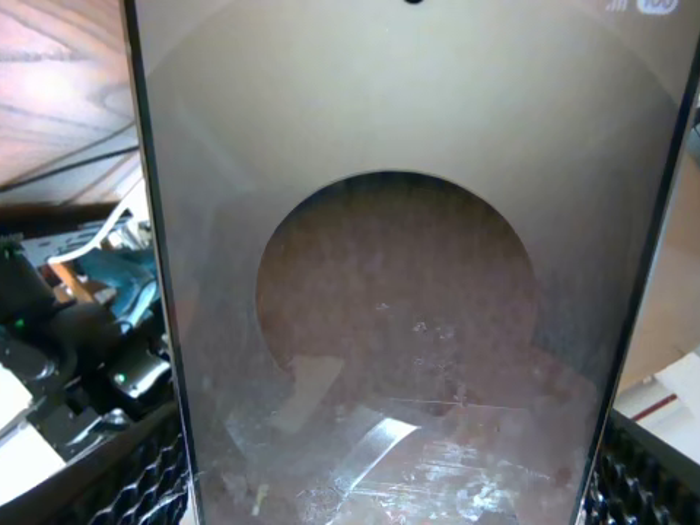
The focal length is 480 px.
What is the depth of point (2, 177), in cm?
38.2
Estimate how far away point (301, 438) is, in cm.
9.5
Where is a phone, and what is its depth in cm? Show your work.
Pixel: (410, 152)
Opposite edges: (159, 261), (651, 261)
Span in the image = 651 - 159 = 492 px
Real span ≈ 8.5 cm
Distance = focal length × real span / span in the image = 480 × 8.5 / 492 = 8.3 cm
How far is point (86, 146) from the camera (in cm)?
42.7
